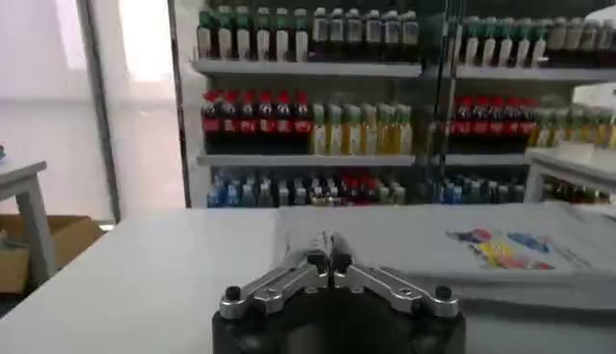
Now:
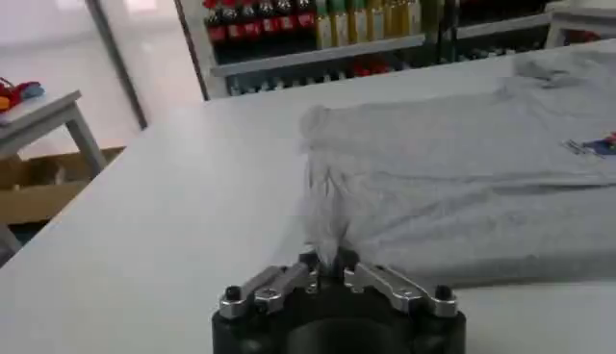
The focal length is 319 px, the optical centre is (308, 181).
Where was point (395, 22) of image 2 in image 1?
[387, 141]
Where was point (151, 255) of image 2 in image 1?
out of view
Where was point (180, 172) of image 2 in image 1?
[117, 331]
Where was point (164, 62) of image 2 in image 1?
[152, 139]
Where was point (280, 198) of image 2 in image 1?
out of view
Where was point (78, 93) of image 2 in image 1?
[43, 165]
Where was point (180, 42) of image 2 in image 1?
[173, 126]
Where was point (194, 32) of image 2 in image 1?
[189, 119]
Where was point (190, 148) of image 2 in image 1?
[144, 284]
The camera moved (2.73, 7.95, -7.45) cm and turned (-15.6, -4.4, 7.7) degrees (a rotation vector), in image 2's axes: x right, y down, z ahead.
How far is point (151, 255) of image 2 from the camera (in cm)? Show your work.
Match in image 1: out of view, so can't triangulate
Depth: about 26.2 cm
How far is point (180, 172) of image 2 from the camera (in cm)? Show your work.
Match in image 1: (117, 331)
Lens distortion: small
Without the rotation = (117, 331) rotated by (15.6, 4.4, -7.7) degrees = (177, 251)
Parallax in y = 251 - 172 = 79 px
Pixels from centre = 251 - 181 = 70 px
Depth = (focal length * move down - pixels from centre * move ahead) / parallax = (319 * 7.95 - 70 * (-7.45)) / 79 = (2536.05 - (-521.5)) / 79 = 3057.55 / 79 = 38.7 cm
